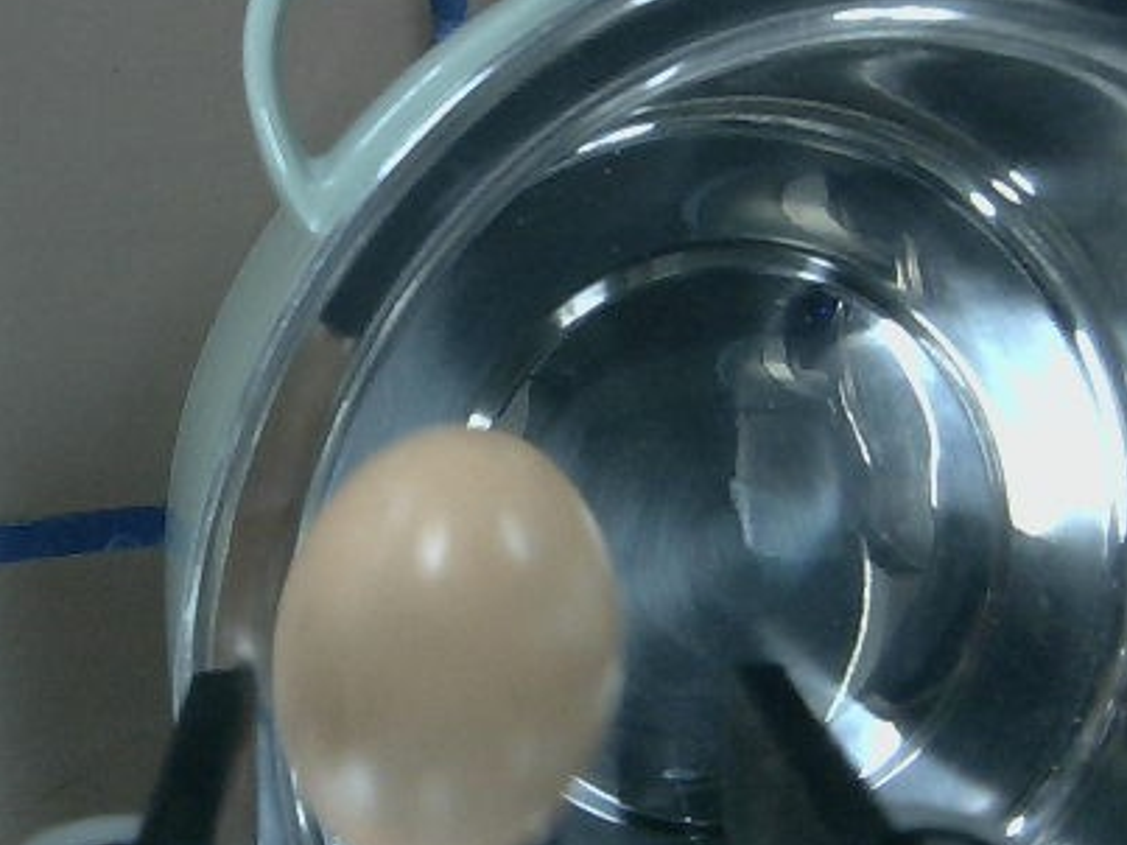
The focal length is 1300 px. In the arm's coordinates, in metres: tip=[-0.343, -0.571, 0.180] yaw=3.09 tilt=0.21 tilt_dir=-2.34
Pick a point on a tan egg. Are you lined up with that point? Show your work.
Tan egg: pixel (448, 611)
Spot straight below the gripper: (418, 645)
Offset right in the image ≈ 0.006 m
Offset up in the image ≈ 0.005 m
Image right, in the arm's axes = (cos(yaw), sin(yaw)) = (cos(3.09), sin(3.09)) = (-0.999, 0.052)
Image up, in the arm's axes = (-sin(yaw), cos(yaw)) = (-0.052, -0.999)
Move = offset right × image right + offset up × image up = 0.006 × (-0.999, 0.052) + 0.005 × (-0.052, -0.999) = (-0.006, -0.005) m
Goal = tip + move = (-0.343, -0.571) + (-0.006, -0.005) = (-0.349, -0.576) m
Distance to move = √((-0.006)² + (-0.005)²) = 0.008 m
Lined up (within 0.02 m)? 0.008 < 0.02, so yes
